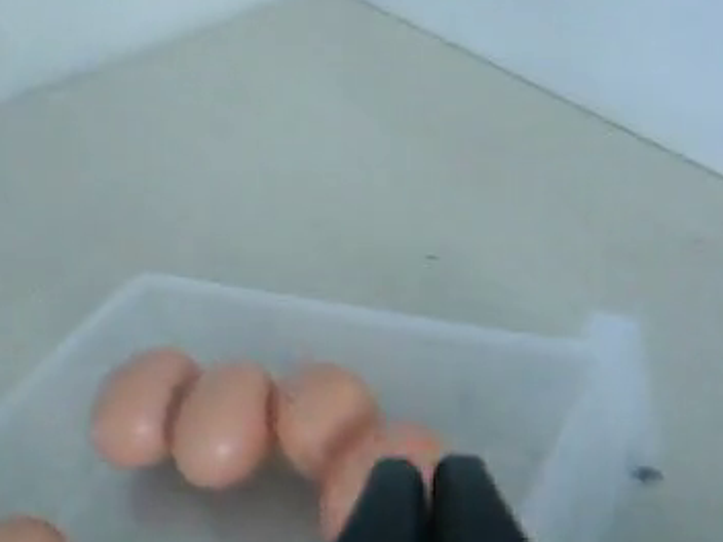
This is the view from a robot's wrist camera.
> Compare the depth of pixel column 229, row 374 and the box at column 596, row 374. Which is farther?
Pixel column 229, row 374.
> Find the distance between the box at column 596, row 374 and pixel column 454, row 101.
38.7 cm.
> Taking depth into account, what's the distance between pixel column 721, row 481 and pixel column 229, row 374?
20.5 cm.
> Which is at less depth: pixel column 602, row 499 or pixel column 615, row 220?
Pixel column 602, row 499.
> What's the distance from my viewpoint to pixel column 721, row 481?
38.8 cm.
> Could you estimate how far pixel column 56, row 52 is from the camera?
88.3 cm.
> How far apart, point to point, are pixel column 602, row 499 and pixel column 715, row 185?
24.0 cm.
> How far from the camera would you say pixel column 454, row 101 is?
70.5 cm.
